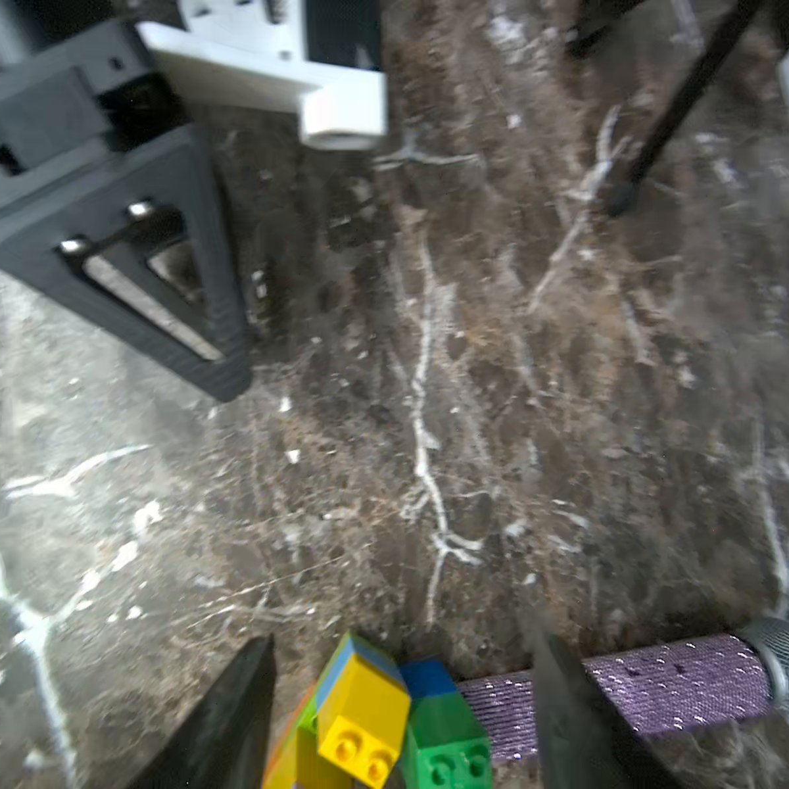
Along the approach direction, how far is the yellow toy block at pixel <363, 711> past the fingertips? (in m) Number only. 0.056
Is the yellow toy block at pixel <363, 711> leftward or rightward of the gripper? left
